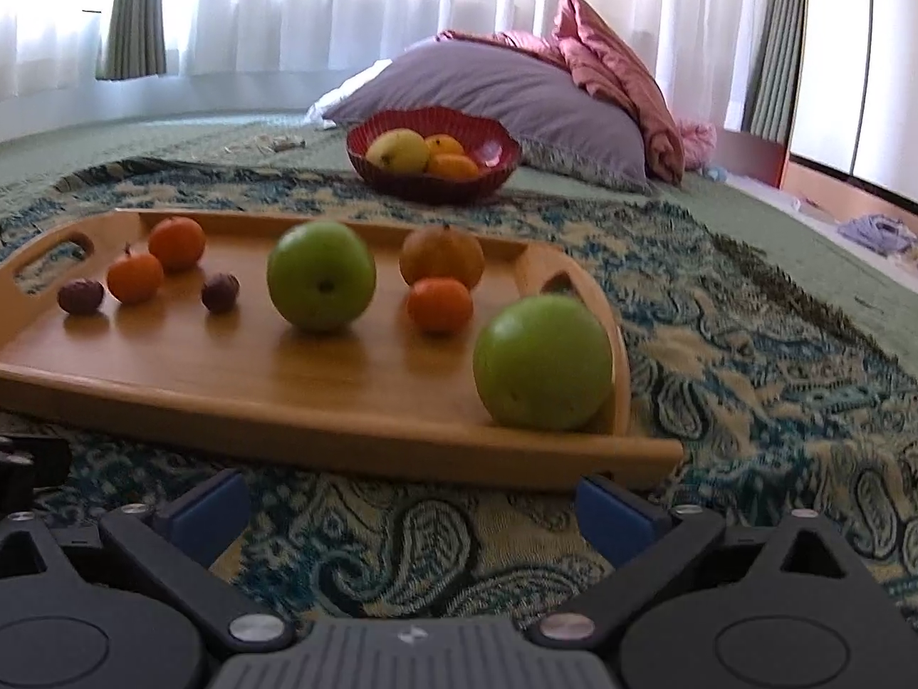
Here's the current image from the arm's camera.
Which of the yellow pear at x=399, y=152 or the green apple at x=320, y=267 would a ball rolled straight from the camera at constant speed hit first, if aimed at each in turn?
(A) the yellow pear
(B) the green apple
(B) the green apple
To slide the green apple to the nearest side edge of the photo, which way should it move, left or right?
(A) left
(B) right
(A) left
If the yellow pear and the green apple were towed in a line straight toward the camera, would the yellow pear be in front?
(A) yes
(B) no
(B) no
